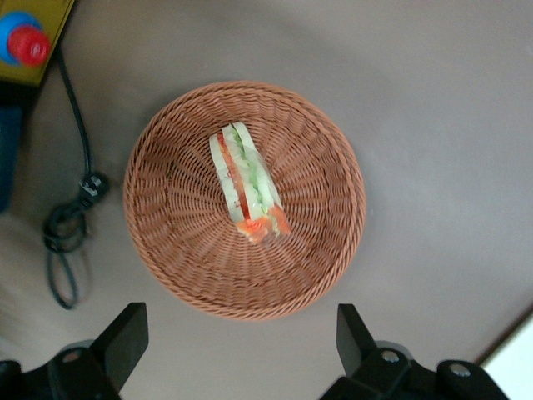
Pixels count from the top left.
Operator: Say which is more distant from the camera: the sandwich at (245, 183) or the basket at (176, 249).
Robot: basket
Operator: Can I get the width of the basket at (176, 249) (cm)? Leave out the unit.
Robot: 29.1
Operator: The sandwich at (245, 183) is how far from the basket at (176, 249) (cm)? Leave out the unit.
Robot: 17.6
